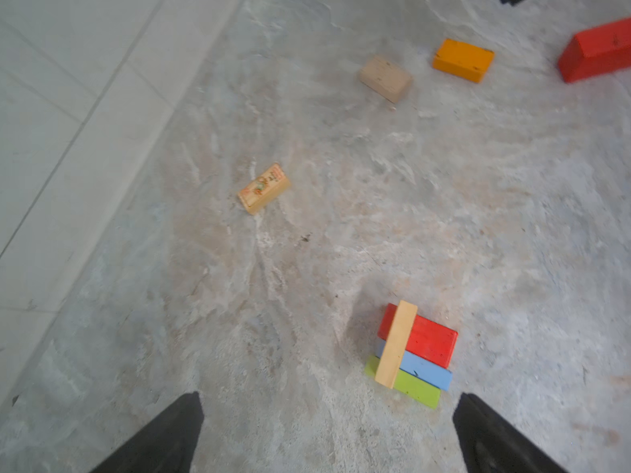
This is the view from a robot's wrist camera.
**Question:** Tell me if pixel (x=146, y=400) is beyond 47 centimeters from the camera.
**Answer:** Nope.

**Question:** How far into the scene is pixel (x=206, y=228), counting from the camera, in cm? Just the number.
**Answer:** 35.1

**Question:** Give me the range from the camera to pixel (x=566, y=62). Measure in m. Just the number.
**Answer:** 0.274

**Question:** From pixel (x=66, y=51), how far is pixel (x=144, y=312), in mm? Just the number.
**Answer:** 299

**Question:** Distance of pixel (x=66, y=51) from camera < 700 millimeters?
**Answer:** Yep.

